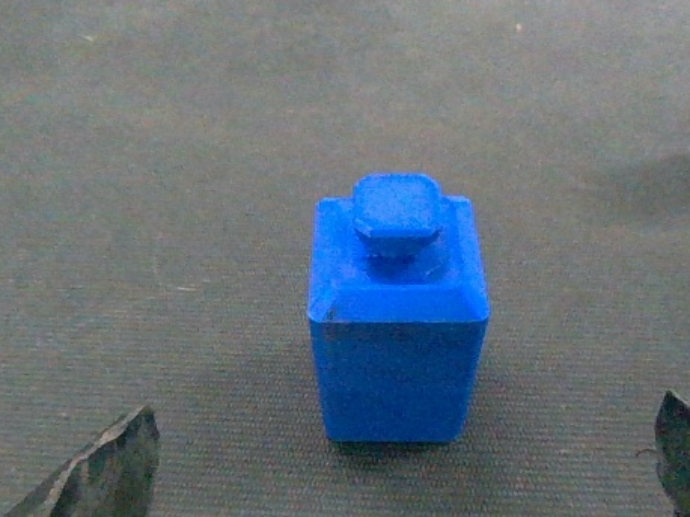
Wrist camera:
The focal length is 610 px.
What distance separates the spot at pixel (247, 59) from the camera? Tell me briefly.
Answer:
It's roughly 39.1 cm from the lens.
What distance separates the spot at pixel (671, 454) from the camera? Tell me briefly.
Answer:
It's roughly 9.7 cm from the lens.
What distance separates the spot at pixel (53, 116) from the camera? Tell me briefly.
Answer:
It's roughly 35.3 cm from the lens.
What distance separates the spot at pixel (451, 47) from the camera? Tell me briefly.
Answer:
It's roughly 39.3 cm from the lens.
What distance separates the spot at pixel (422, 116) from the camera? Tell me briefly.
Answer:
It's roughly 33.5 cm from the lens.
